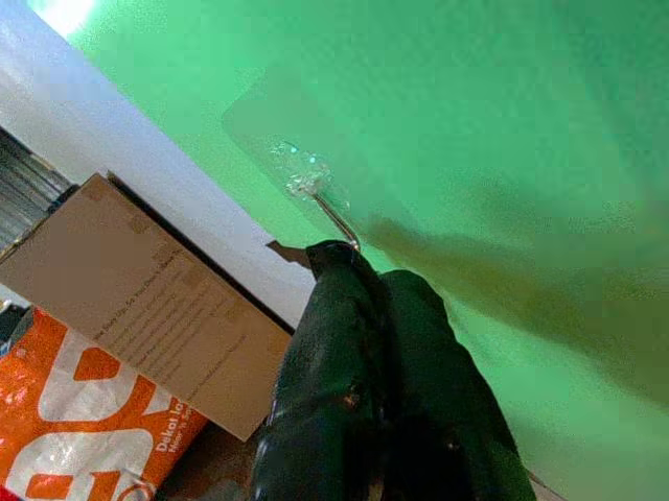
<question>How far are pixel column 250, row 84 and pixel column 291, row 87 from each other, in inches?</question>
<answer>0.5 in</answer>
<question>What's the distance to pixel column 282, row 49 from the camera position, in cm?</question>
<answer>7.4 cm</answer>
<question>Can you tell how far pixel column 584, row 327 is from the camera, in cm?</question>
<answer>8.6 cm</answer>
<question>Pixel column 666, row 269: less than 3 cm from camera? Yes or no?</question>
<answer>no</answer>
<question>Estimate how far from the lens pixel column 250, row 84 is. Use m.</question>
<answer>0.091 m</answer>
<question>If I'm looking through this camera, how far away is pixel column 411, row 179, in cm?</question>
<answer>8.2 cm</answer>
